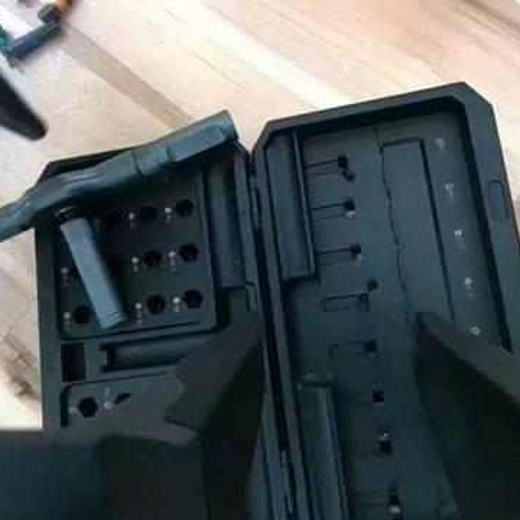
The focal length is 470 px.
Operator: What's the distance from my viewpoint to the black tool case at pixel (345,275)?
Robot: 17.4 cm
Operator: What's the distance from my viewpoint to the dark grey ratchet handle at pixel (58,195)?
Robot: 17.4 cm
Operator: In which lateral direction, left or right, does the dark grey ratchet handle at pixel (58,195) sit relative to the gripper?
Robot: left
Operator: From the end effector's own viewpoint, up or down to point at the dark grey ratchet handle at pixel (58,195)?
Robot: up
